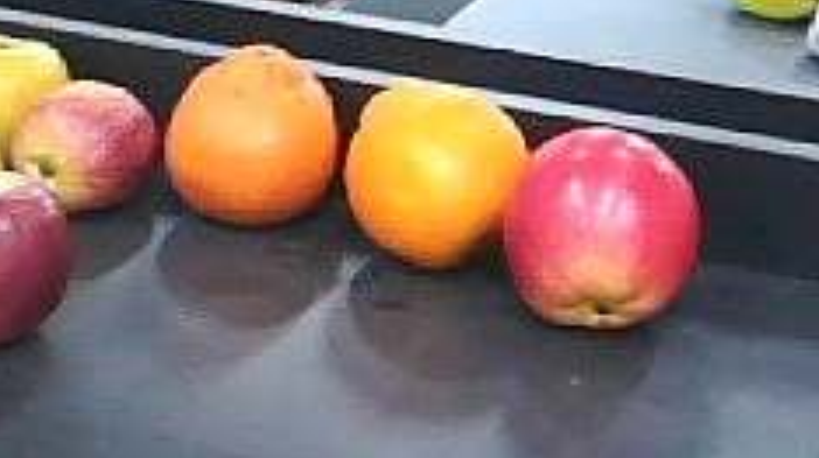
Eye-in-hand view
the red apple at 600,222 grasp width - 3.7 inches
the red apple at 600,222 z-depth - 31.9 inches
